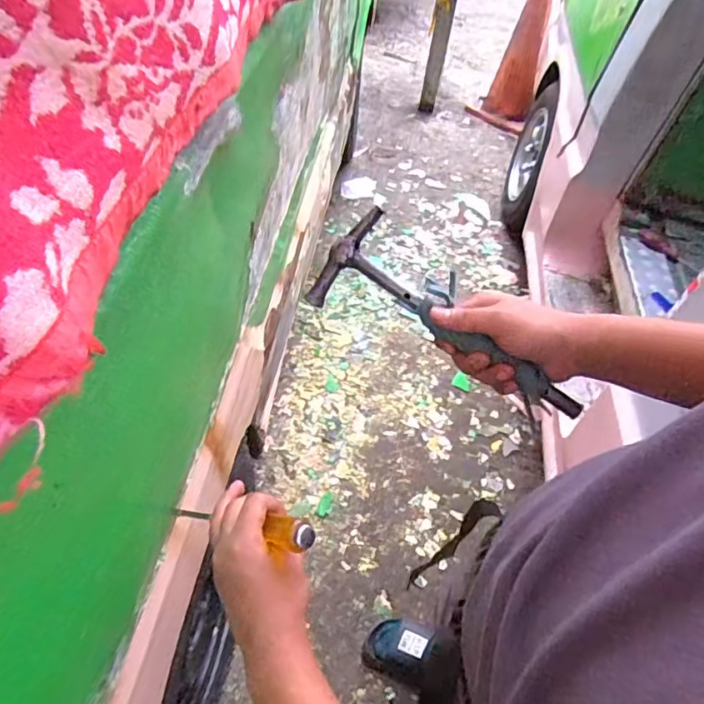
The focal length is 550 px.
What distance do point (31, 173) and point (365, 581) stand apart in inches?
45.72

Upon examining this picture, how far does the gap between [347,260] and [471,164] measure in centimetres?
199.0

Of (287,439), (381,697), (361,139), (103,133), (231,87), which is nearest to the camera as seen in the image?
(103,133)

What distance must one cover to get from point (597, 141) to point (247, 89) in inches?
40.47

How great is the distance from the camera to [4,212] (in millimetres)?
256

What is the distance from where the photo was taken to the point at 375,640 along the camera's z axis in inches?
46.11

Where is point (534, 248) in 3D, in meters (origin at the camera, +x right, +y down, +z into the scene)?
(0.541, -0.306, 1.625)

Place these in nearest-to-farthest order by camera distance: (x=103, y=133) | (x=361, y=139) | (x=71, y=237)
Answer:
(x=71, y=237) → (x=103, y=133) → (x=361, y=139)

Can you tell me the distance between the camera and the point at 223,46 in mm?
475

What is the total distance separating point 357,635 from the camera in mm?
1196

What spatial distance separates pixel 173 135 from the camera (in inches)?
16.17

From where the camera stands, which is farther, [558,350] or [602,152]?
[602,152]

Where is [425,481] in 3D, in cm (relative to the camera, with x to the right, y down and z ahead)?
(19.1, 33.6, 142.7)

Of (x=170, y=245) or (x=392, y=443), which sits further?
(x=392, y=443)

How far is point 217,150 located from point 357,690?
3.567 feet

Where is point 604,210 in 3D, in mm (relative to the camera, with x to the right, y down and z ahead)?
(660, -370, 1433)

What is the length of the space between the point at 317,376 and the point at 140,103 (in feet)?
4.007

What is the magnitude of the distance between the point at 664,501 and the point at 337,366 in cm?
135.7

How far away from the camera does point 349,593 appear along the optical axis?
4.053ft

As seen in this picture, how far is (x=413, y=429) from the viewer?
59.24 inches

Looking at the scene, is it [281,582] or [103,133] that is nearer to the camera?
[103,133]

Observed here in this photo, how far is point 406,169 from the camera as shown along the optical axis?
2.167 m

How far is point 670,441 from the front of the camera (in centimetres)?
26.7
